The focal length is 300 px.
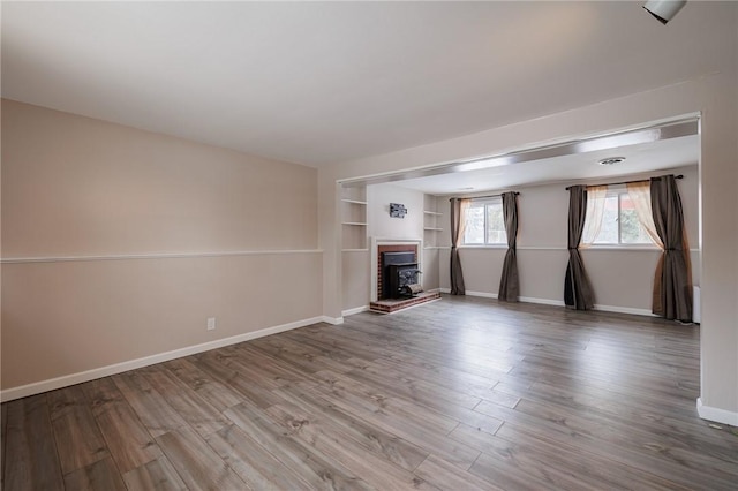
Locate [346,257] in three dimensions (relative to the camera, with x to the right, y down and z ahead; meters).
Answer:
(-0.38, 0.21, 5.16)

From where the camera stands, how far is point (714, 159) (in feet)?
6.95

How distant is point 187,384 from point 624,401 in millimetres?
3639

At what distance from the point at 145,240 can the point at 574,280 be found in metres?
6.73

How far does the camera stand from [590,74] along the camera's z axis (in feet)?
6.84

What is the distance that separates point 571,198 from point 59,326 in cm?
748

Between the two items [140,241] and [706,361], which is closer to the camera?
[706,361]

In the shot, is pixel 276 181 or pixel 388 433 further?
pixel 276 181

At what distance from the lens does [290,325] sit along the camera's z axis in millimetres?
4406

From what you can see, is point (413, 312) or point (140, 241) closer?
point (140, 241)

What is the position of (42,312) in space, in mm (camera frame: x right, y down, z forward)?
(-2768, 571, 2568)

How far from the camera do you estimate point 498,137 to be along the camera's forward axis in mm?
3066

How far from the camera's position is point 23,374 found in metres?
2.48

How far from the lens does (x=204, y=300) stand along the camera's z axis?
355 cm

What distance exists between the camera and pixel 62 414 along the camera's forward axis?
2232mm

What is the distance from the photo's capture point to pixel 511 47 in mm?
1812

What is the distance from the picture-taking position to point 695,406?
229cm

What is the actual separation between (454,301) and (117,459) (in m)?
5.76

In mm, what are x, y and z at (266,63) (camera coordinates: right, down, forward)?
(-665, -1183, 1977)

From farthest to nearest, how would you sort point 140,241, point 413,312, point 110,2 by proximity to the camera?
point 413,312 → point 140,241 → point 110,2

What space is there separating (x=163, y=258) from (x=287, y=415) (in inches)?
86.4

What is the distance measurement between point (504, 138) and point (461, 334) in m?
2.53

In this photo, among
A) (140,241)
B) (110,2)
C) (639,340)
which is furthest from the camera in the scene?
(639,340)
